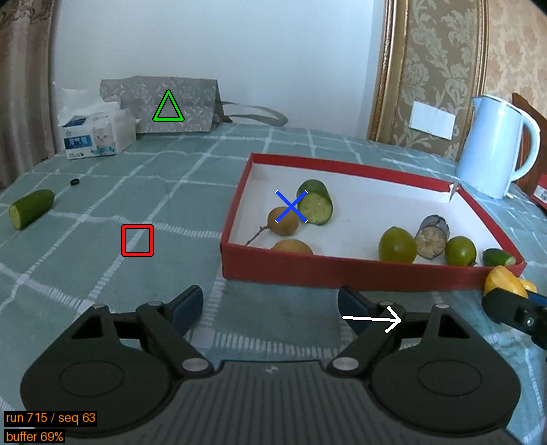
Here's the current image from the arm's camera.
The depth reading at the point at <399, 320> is 8.1 cm.
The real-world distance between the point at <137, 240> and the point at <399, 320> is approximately 21.2 cm.
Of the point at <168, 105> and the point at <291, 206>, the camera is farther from the point at <168, 105>.
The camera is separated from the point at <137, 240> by 20.8 cm.
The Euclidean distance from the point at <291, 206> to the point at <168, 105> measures 39.0 cm.
